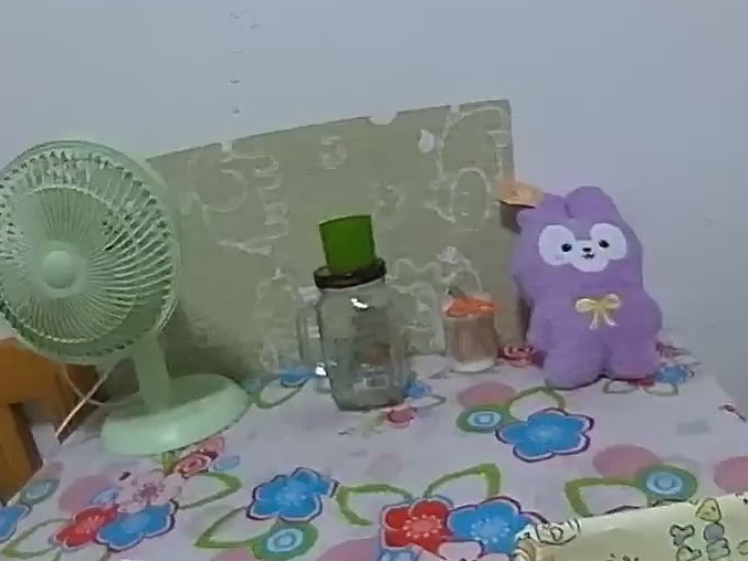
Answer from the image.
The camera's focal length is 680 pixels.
Q1. in the frame, does the green desk fan sit left or right of the purple plush bunny?
A1. left

Q2. Would a 200 mm gap between the fingers be too small for the purple plush bunny?
A2. no

